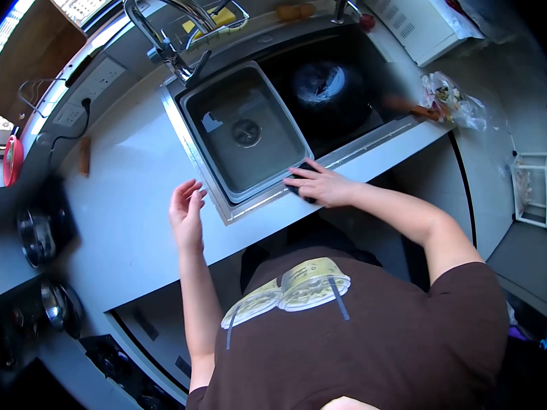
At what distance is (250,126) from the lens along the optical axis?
2.013 feet

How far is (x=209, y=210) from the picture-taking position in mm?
524

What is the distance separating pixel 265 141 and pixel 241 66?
0.240 m

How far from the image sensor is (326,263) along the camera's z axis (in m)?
0.242

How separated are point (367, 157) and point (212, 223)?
1.484 ft

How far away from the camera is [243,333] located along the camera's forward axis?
0.198m

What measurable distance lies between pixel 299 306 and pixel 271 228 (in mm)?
325

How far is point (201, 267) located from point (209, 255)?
0.658 feet

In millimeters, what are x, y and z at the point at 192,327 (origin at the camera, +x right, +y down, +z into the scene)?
(-144, 221, 312)

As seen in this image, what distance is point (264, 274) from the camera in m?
0.399

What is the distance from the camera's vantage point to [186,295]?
325 mm

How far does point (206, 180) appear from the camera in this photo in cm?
51.5

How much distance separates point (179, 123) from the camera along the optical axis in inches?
19.41

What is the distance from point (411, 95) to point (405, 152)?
200 millimetres

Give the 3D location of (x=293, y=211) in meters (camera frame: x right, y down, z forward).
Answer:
(0.049, 0.017, 0.517)

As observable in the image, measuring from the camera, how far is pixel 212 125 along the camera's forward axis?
0.764 m

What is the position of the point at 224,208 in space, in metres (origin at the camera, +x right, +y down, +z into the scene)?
(-0.124, 0.010, 0.523)
